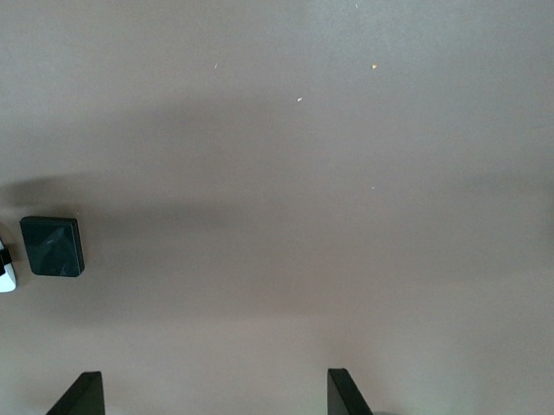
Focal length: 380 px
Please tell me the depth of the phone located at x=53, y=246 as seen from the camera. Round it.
51cm
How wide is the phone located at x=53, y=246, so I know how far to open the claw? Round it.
8cm
